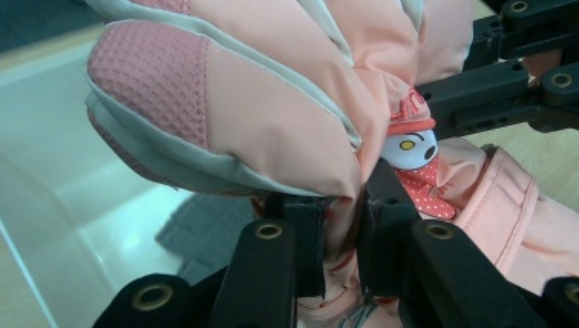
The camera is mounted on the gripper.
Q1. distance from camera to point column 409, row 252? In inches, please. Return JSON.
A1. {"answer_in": 2.6}

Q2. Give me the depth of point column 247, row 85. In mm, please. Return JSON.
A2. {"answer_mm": 70}

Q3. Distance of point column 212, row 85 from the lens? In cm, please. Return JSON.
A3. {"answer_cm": 6.7}

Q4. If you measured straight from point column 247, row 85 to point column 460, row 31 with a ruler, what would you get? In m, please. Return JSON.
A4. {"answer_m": 0.062}

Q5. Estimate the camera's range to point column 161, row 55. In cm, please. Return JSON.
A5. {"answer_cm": 6.5}

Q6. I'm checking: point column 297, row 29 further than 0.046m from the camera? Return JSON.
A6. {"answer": true}

